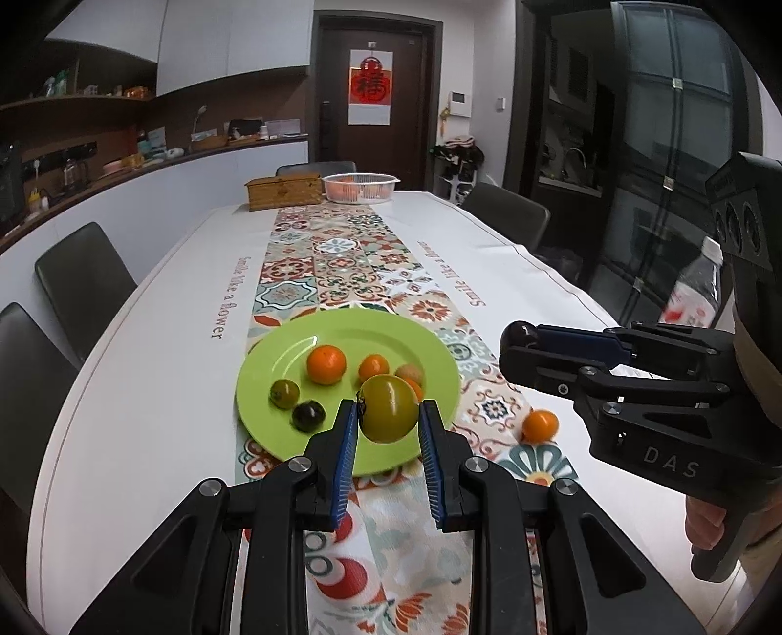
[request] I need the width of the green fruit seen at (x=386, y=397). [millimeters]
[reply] 23 mm.
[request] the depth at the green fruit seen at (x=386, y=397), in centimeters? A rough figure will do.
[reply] 12 cm.
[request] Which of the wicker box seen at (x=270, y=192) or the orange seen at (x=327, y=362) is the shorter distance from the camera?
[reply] The orange.
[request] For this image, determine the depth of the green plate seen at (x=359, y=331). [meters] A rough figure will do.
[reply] 0.35 m.
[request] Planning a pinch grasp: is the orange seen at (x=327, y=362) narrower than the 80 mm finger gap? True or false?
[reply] True.
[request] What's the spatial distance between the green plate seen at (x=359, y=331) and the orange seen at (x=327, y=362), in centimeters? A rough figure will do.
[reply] 8 cm.
